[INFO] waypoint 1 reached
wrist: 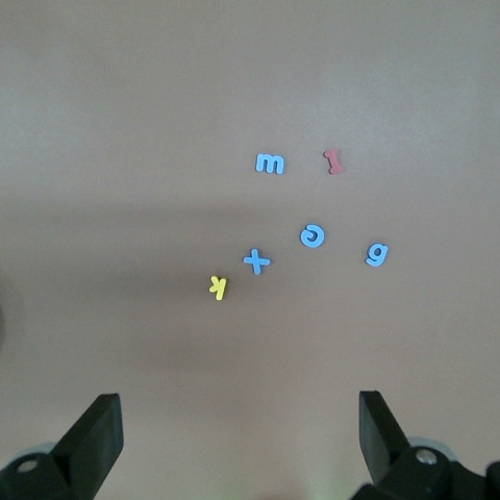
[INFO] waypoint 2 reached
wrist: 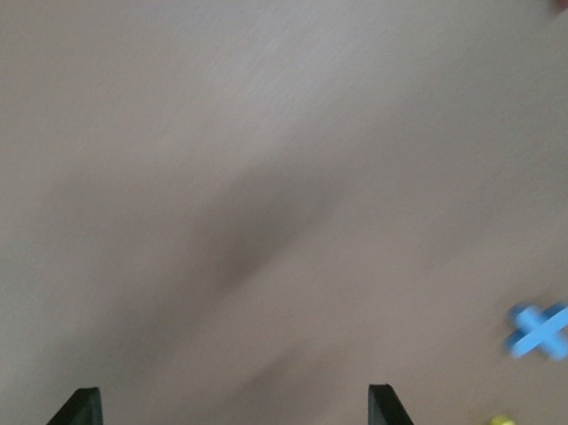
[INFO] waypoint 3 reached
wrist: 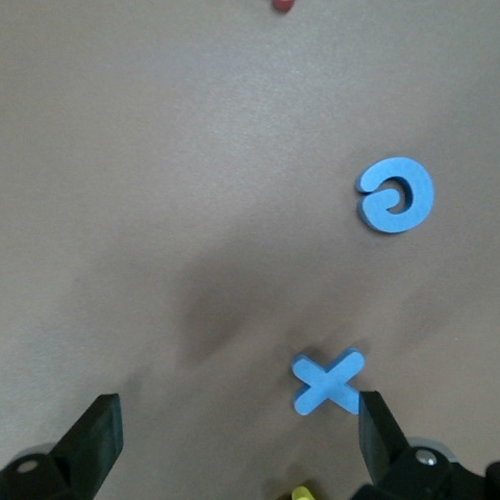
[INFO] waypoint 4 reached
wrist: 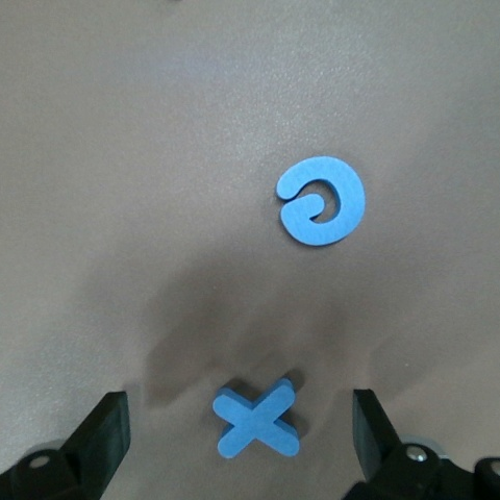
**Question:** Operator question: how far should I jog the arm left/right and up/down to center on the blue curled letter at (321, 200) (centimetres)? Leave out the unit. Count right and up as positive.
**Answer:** (3.0, 8.0)

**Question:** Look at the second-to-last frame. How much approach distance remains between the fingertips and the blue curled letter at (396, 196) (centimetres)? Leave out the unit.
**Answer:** 1.5

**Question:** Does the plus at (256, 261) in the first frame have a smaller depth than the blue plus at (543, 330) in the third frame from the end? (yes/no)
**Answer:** no

